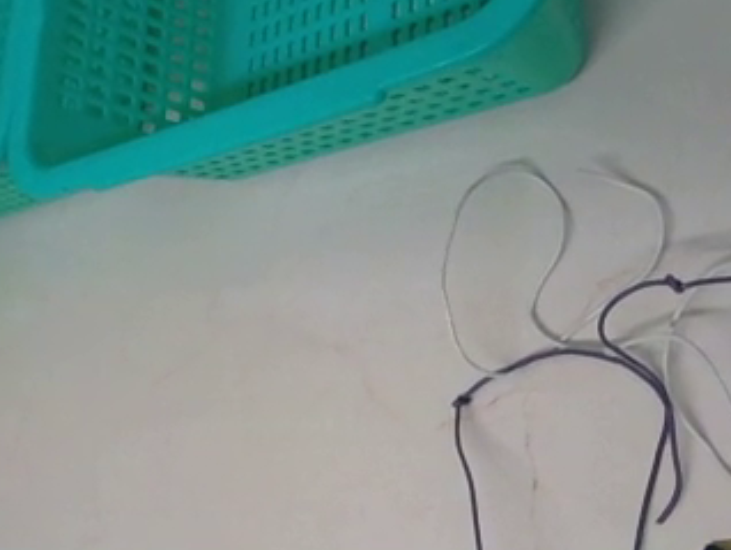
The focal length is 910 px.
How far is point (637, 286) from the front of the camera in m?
0.32

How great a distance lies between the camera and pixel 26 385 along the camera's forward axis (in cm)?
52.0

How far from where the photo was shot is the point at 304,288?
41.3cm

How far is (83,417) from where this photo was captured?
1.588 feet

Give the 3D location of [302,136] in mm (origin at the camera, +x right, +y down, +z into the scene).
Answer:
(-26, -56, 367)

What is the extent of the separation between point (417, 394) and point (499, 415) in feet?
0.12

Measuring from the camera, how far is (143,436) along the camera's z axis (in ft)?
1.49

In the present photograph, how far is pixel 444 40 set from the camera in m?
0.26

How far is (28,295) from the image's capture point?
0.54 metres

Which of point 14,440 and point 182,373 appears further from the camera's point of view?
point 14,440

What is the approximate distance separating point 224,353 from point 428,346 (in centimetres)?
11.4

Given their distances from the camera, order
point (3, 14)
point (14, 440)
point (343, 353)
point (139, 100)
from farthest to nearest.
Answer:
point (3, 14)
point (14, 440)
point (139, 100)
point (343, 353)

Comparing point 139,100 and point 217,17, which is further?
point 217,17

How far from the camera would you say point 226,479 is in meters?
0.41

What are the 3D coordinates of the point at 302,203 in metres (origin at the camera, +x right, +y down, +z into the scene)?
(-0.030, -0.034, 0.425)

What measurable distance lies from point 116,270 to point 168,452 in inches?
4.43

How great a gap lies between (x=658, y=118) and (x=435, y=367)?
12.6 cm

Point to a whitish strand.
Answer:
(516, 254)
